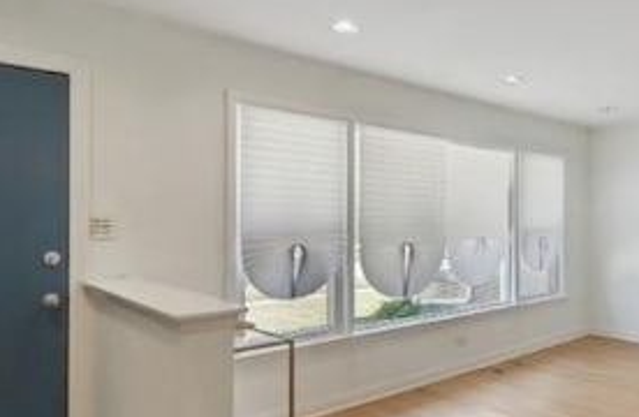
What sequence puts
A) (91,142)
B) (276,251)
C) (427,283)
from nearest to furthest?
(91,142) < (276,251) < (427,283)

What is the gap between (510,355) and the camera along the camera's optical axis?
519cm

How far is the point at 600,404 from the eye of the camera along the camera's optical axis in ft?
12.1

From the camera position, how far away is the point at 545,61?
355cm

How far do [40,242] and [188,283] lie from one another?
765 mm

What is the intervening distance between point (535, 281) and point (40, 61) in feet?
15.3

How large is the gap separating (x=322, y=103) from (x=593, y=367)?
3.43m

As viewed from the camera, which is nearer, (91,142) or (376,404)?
(91,142)

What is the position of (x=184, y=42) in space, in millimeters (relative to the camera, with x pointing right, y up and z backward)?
(-717, 986, -3580)

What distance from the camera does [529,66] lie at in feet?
12.1

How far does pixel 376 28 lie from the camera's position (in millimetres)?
3239

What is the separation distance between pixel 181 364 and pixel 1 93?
174 centimetres

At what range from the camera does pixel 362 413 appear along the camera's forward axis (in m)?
4.00

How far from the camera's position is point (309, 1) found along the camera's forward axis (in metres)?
2.92

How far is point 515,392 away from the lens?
4.13 m

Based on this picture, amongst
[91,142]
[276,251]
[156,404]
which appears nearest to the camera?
[156,404]

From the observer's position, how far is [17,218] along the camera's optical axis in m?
3.13

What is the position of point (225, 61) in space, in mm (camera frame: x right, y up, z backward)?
(-505, 922, -3696)

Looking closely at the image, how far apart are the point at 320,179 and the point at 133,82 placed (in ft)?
4.26

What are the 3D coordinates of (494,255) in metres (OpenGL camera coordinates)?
(1.77, -0.48, -5.17)

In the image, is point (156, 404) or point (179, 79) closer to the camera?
point (156, 404)

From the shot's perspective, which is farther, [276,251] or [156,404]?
[276,251]

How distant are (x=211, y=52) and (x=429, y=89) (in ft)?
5.97
